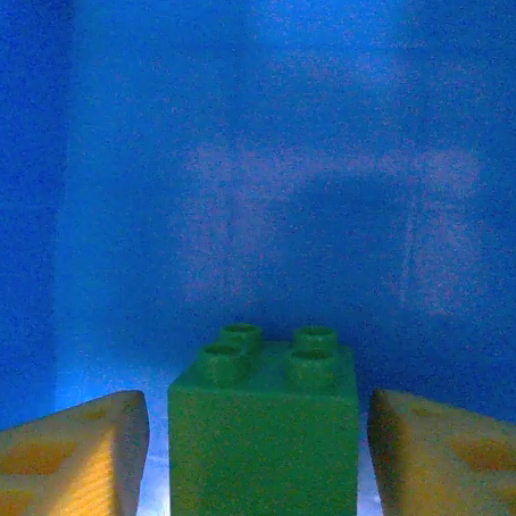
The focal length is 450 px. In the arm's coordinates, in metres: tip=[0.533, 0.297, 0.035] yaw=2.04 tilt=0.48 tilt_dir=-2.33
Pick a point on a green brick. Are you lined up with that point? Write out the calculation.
Green brick: pixel (264, 431)
Spot straight below the gripper: (257, 413)
Error right in the picture ≈ 0.005 m
Error up in the picture ≈ 0.005 m (measured in the arm's xy plane; from this camera angle, the point appears below the landing spot)
Picture right, in the arm's axes = (cos(yaw), sin(yaw)) = (cos(2.04), sin(2.04)) = (-0.452, 0.892)
Picture up, in the arm's axes = (-sin(yaw), cos(yaw)) = (-0.892, -0.452)
Move = error right × picture right + error up × picture up = 0.005 × (-0.452, 0.892) + 0.005 × (-0.892, -0.452) = (-0.007, 0.002) m
New position = tip + move = (0.533, 0.297) + (-0.007, 0.002) = (0.526, 0.299) m
Distance to move = √((-0.007)² + 0.002²) = 0.007 m
Lined up (within 0.02 m)? 0.007 < 0.02, so yes
